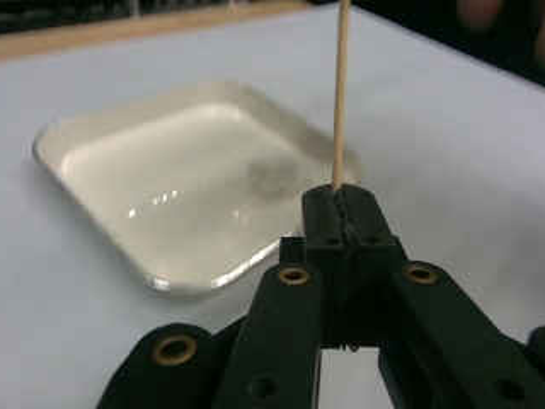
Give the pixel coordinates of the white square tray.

(91, 128)

